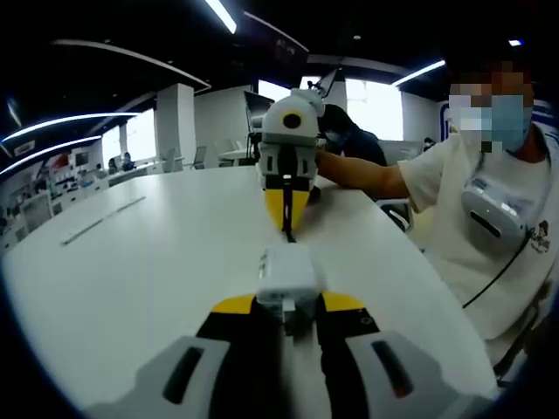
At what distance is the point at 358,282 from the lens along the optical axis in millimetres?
133

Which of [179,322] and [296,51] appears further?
[296,51]

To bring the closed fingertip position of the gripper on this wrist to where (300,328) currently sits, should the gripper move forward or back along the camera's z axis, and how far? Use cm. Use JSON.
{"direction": "back", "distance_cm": 2.6}

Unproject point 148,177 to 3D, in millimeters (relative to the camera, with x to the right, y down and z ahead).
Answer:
(-740, -169, 807)

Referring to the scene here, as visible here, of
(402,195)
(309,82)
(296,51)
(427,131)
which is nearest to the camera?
(402,195)

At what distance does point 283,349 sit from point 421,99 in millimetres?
6206

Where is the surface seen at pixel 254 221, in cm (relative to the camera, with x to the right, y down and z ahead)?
(-4.0, 1.8, 25.5)

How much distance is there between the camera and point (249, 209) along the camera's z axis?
0.295 metres

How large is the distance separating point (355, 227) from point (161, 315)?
23.2cm

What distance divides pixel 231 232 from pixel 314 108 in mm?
198

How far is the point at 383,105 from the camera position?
3799mm

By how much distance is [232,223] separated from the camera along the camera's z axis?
9.87 inches

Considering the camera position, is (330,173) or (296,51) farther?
(296,51)

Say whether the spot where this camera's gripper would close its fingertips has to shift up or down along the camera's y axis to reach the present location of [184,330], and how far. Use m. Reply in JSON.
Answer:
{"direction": "down", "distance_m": 0.032}

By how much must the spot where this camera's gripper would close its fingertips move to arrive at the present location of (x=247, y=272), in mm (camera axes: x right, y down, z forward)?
(-29, 6, 29)

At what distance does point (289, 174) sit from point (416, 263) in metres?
0.196

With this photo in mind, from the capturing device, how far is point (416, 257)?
15.1cm

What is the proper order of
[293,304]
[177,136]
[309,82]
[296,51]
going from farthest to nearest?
[177,136], [309,82], [296,51], [293,304]

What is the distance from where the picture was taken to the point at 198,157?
10.288 ft

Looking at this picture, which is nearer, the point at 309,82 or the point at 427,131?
the point at 309,82

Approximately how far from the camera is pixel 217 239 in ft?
0.682

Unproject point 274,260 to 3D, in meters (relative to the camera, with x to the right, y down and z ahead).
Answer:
(-0.005, 0.032, 0.110)

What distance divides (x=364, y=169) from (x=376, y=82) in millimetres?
5100

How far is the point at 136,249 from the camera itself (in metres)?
0.178

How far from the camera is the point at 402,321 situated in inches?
3.46

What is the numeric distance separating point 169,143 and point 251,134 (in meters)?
3.810

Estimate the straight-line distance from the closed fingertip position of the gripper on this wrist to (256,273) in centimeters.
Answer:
3.6
